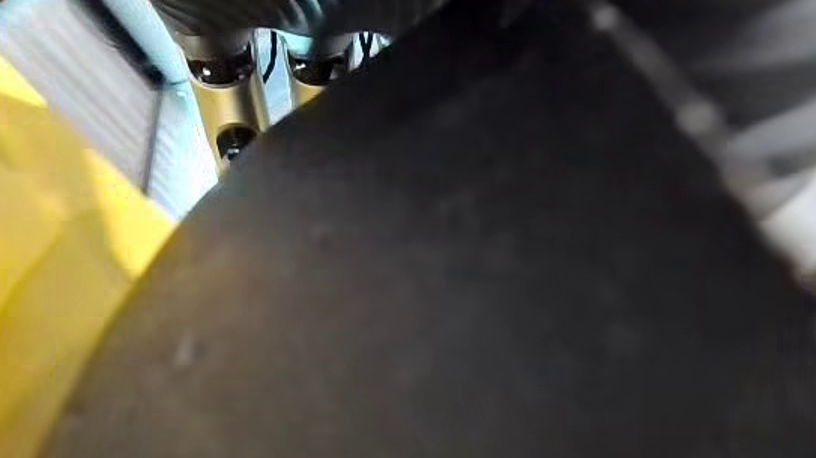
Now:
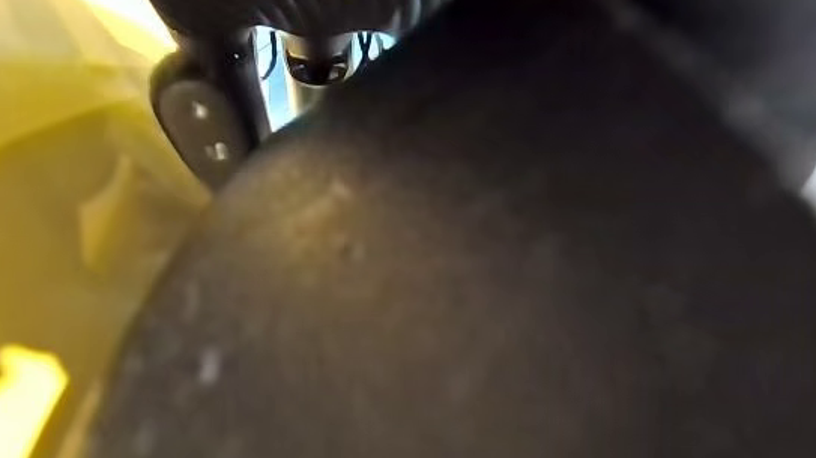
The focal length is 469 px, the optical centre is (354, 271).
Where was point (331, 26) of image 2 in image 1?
on the gripper
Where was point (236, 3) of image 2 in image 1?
on the gripper
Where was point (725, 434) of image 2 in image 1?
out of view
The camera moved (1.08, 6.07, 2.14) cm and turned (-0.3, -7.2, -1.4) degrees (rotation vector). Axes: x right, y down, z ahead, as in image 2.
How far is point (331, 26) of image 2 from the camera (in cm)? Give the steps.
Same point in image 1: it moves with the camera, so can't triangulate
Estimated depth ≈ 7.5 cm
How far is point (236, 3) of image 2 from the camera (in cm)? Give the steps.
Same point in image 1: it moves with the camera, so can't triangulate
Estimated depth ≈ 7.5 cm
